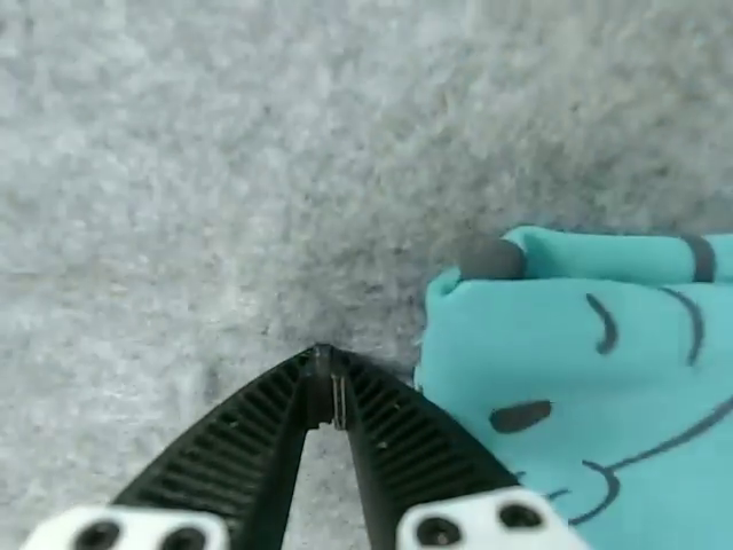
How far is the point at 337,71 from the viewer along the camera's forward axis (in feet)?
0.294

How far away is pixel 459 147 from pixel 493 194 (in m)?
0.011

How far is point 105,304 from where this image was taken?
0.109 meters

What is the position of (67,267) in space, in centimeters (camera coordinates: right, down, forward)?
(-5.7, 0.0, 10.5)

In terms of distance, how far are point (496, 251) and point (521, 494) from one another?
1.68 inches

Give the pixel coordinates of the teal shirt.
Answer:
(583,379)

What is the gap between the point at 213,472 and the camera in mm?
86

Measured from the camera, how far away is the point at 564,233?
0.330 feet

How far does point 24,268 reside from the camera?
0.345ft

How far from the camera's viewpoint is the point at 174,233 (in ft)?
0.334

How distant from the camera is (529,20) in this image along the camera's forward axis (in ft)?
0.284

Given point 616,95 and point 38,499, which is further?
point 38,499

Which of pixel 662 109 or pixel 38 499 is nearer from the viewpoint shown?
pixel 662 109

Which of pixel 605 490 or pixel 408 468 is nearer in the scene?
pixel 408 468

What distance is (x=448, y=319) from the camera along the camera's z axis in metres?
0.101

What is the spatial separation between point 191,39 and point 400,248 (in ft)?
0.171

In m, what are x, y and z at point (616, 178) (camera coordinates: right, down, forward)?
(0.049, -0.017, 0.097)

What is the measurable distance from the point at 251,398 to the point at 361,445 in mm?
24
